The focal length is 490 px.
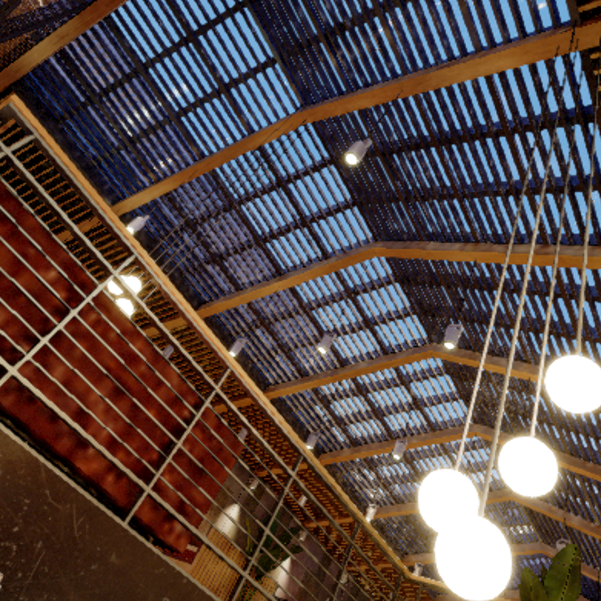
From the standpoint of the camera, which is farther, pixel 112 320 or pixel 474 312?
pixel 474 312

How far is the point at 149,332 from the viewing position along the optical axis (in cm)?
1123

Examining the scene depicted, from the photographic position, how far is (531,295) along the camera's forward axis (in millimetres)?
7217

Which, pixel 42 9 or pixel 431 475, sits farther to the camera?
pixel 42 9

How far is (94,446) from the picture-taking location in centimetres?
270

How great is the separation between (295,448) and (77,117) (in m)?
7.30

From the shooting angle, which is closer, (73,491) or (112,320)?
(73,491)

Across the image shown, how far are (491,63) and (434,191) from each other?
2307 mm

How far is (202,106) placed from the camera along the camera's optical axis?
7.85 metres

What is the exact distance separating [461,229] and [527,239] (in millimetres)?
940

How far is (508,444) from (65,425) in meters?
2.16

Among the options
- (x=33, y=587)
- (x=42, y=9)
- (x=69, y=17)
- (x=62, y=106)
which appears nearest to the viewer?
(x=33, y=587)

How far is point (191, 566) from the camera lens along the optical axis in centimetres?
518

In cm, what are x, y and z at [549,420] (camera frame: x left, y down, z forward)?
(-484, 228, 944)

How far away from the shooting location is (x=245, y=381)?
3495 millimetres

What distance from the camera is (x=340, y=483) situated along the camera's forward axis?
1374 centimetres

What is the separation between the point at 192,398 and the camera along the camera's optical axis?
3293 mm

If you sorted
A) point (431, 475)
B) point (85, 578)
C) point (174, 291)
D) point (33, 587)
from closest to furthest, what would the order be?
point (431, 475) → point (33, 587) → point (85, 578) → point (174, 291)

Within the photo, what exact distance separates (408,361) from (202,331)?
7669 millimetres

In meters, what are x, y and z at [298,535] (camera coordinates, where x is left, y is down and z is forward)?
(-0.02, 6.92, 15.31)

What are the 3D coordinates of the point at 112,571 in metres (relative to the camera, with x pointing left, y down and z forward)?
(0.94, 1.36, 2.70)

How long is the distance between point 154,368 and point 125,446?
18.7 inches

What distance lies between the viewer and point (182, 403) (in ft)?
10.6
